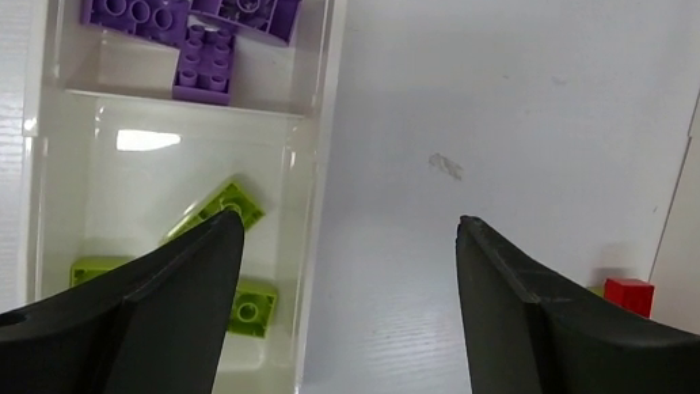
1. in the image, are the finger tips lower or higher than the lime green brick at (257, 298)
The finger tips are higher in the image.
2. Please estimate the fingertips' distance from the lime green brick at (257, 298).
Looks like 22.6 centimetres.
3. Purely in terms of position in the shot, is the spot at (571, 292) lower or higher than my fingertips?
The spot at (571, 292) is lower in the shot.
